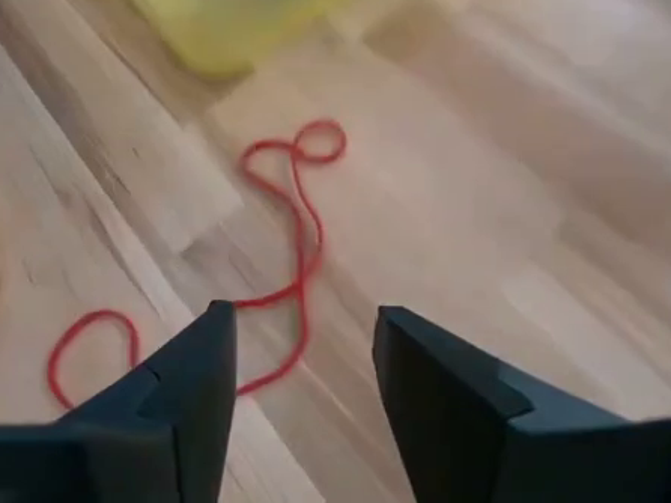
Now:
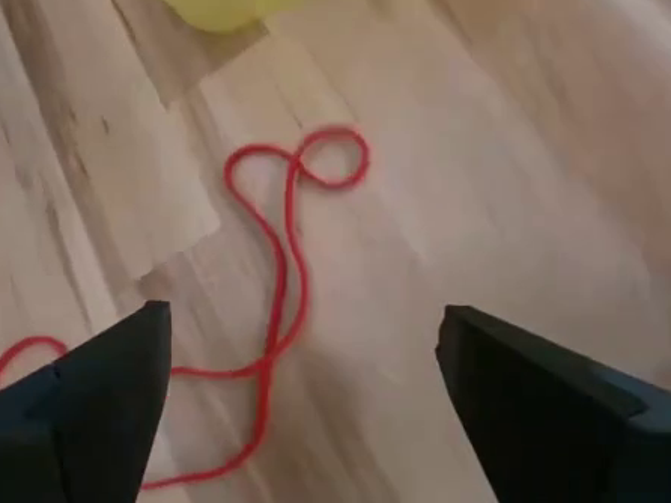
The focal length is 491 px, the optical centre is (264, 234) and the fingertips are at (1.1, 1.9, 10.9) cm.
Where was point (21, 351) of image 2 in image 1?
[82, 329]
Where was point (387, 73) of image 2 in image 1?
[347, 86]
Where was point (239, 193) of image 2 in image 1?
[255, 175]
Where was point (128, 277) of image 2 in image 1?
[172, 252]
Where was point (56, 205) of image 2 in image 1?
[98, 211]
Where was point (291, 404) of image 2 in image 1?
[324, 310]
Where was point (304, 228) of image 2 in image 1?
[309, 189]
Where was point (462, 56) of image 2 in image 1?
[397, 74]
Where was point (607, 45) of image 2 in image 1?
[483, 61]
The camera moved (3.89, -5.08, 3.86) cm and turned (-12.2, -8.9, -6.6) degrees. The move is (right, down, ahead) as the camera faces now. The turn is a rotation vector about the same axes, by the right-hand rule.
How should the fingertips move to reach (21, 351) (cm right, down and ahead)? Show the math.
In image 1: (82, 329)
Lens distortion: small
With the camera's turn undone = (82, 329) rotated by (12.2, 8.9, 6.6) degrees = (163, 206)
Shift in y = 206 − 351 = -145 px
Pixels from centre = 206 − 234 = -28 px
Depth = (focal length × move down − pixels from centre × move ahead) / shift = (491 × (-5.08) − (-28) × 3.86) / (-145) = (-2494.28 − (-108.08)) / (-145) = -2386.2 / (-145) = 16.5 cm
Right of the camera = (x − centre x) × depth / focal length = (21 − 264) × 16.5 / 491 = -8.2 cm
Down from the camera = (y − centre y) × depth / focal length = (351 − 234) × 16.5 / 491 = 3.9 cm
Offset = (right, down, depth) − fingertips = (-8.2, 3.9, 16.5) − (1.1, 1.9, 10.9) = (-9.3, 2.0, 5.6) cm
Between the fingers? no
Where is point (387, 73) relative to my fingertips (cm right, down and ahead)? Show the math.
In image 1: (347, 86)
Lens distortion: small
With the camera's turn undone = (347, 86) rotated by (12.2, 8.9, 6.6) degrees = (466, -31)
Shift in y = -31 − 73 = -104 px
Pixels from centre = -31 − 234 = -265 px
Depth = (focal length × move down − pixels from centre × move ahead) / shift = (491 × (-5.08) − (-265) × 3.86) / (-104) = (-2494.28 − (-1022.9)) / (-104) = -1471.38 / (-104) = 14.1 cm
Right of the camera = (x − centre x) × depth / focal length = (387 − 264) × 14.1 / 491 = 3.5 cm
Down from the camera = (y − centre y) × depth / focal length = (73 − 234) × 14.1 / 491 = -4.6 cm
Offset = (right, down, depth) − fingertips = (3.5, -4.6, 14.1) − (1.1, 1.9, 10.9) = (2.4, -6.5, 3.2) cm
Between the fingers? no
